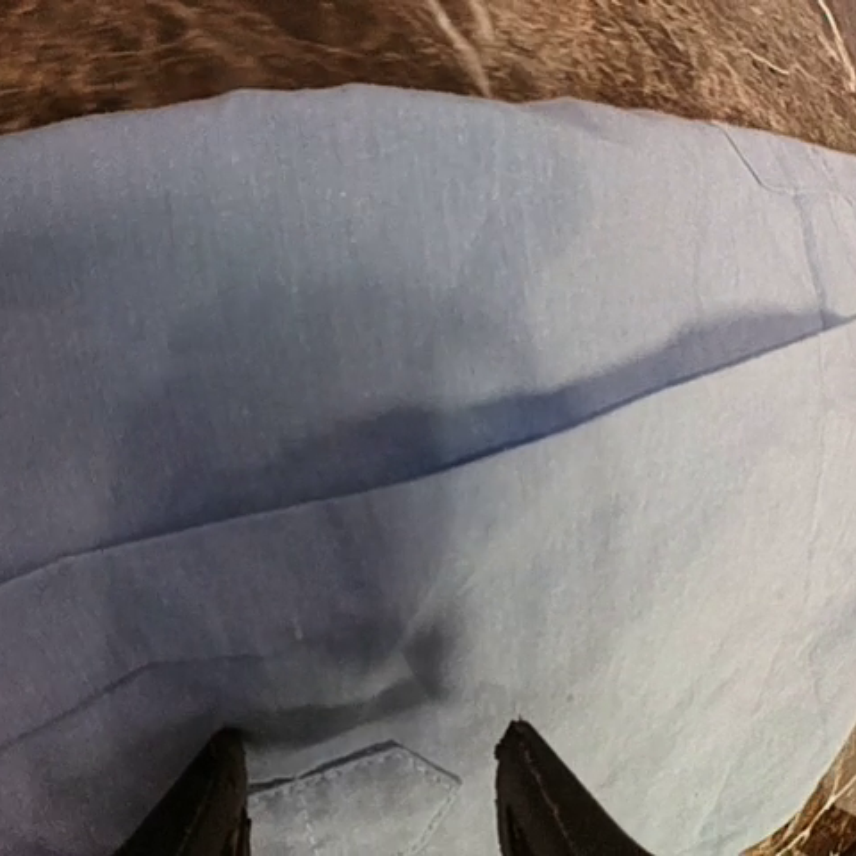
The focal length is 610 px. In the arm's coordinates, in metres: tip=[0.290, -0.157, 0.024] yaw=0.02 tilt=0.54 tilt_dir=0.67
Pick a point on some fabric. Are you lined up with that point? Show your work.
Fabric: at (345, 423)
Spot straight below the gripper: (363, 742)
Gap right in the picture ≈ -0.002 m
Gap up in the picture ≈ 0.055 m
Picture right, in the arm's axes = (cos(yaw), sin(yaw)) = (cos(0.02), sin(0.02)) = (1.000, 0.020)
Picture up, in the arm's axes = (-sin(yaw), cos(yaw)) = (-0.020, 1.000)
Move = gap right × picture right + gap up × picture up = -0.002 × (1.000, 0.020) + 0.055 × (-0.020, 1.000) = (-0.003, 0.055) m
Target = tip + move = (0.290, -0.157) + (-0.003, 0.055) = (0.287, -0.102) m
Length of the move = √((-0.003)² + 0.055²) = 0.055 m
Lined up (within 0.02 m)? 0.055 ≥ 0.02, so no
